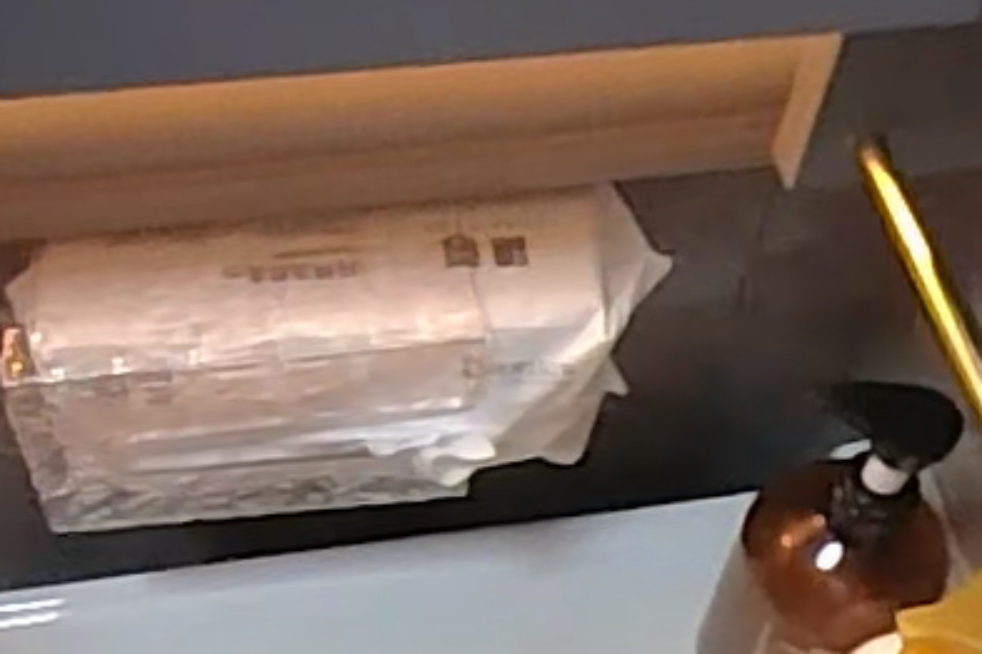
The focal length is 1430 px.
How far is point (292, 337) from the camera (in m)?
0.52
